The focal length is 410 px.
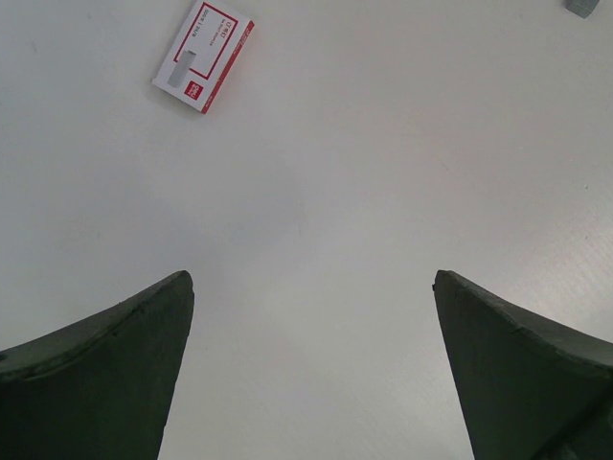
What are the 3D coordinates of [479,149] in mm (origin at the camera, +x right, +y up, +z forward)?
(111, 52, 262)

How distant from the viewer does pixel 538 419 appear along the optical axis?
0.260 feet

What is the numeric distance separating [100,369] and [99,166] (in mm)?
244

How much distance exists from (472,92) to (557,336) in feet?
0.706

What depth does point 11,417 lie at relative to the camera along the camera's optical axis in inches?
2.46

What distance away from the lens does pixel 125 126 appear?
292mm

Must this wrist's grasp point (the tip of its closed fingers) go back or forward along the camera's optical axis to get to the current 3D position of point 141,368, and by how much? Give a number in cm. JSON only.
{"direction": "back", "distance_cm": 4.3}

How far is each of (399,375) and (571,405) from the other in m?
0.215

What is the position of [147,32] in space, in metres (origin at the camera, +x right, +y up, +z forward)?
(-0.110, 0.137, 0.288)

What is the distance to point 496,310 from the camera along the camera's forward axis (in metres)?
0.102

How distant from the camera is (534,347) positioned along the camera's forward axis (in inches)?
3.18

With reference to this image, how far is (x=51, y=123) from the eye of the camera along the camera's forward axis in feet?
0.981

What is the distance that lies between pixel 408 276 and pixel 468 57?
0.480 feet

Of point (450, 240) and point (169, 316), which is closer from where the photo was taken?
point (169, 316)

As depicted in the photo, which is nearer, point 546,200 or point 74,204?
point 546,200

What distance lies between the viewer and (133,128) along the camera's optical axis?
0.291 metres

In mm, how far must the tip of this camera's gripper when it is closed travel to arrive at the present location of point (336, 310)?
133

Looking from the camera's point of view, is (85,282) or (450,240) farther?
(85,282)

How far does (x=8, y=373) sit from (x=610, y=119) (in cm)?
31.5

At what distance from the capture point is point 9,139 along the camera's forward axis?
30.4 cm

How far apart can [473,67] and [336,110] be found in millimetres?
91

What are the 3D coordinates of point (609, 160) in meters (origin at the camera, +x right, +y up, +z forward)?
(0.191, 0.044, 0.252)

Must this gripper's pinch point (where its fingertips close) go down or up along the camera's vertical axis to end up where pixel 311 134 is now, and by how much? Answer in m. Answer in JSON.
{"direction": "up", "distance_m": 0.082}

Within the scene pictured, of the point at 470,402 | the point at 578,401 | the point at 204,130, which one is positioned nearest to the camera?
the point at 578,401

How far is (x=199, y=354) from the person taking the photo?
290 mm

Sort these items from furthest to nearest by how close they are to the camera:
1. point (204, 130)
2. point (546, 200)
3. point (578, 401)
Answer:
point (204, 130)
point (546, 200)
point (578, 401)

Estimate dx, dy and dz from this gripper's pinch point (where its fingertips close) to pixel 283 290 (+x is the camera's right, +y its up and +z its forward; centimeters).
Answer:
(-1.8, -2.3, 13.1)
